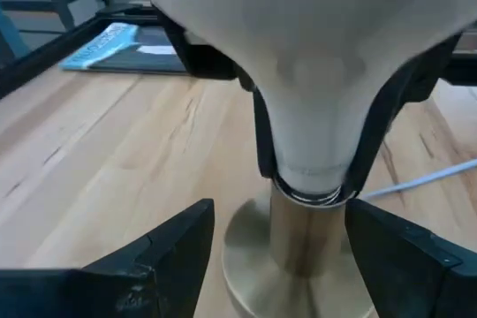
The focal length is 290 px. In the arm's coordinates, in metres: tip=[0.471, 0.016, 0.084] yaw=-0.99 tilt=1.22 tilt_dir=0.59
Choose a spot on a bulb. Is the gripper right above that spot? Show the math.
Bulb: at (310, 71)
Where the gripper would land: (284, 211)
Gap right in the picture ≈ 0.004 m
Gap up in the picture ≈ -0.007 m (measured parallel to the ground, though from here the point appears above the landing spot)
Picture right, in the arm's axes = (cos(yaw), sin(yaw)) = (cos(-0.99), sin(-0.99)) = (0.549, -0.836)
Picture up, in the arm's axes = (-sin(yaw), cos(yaw)) = (0.836, 0.549)
Move = gap right · picture right + gap up · picture up = 0.004 · (0.549, -0.836) + (-0.007) · (0.836, 0.549) = (-0.004, -0.007) m
Target = tip + move = (0.471, 0.016) + (-0.004, -0.007) = (0.467, 0.009) m
Distance to move = √((-0.004)² + (-0.007)²) = 0.008 m
Lined up (within 0.02 m)? 0.008 < 0.02, so yes
